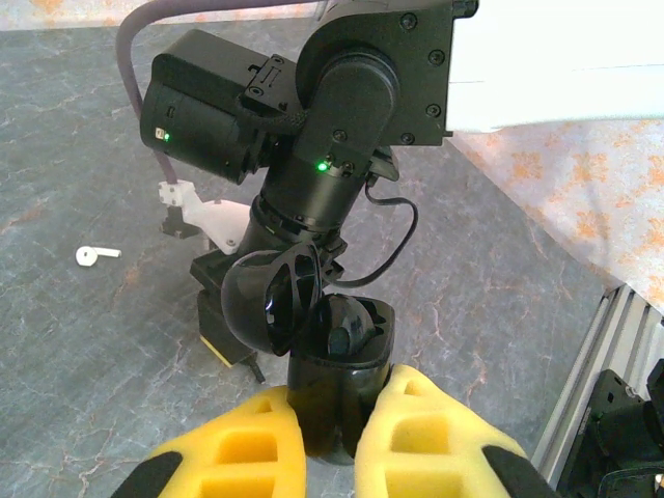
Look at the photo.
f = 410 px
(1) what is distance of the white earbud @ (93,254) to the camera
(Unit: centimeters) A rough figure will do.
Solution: 34 cm.
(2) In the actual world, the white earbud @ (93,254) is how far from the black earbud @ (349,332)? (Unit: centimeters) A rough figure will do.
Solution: 33 cm.
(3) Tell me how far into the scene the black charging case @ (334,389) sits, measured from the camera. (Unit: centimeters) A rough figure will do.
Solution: 7 cm.
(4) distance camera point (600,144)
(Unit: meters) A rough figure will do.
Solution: 0.60 m.
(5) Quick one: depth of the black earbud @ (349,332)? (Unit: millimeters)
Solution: 77 mm.
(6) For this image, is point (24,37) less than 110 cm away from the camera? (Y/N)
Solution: Y.
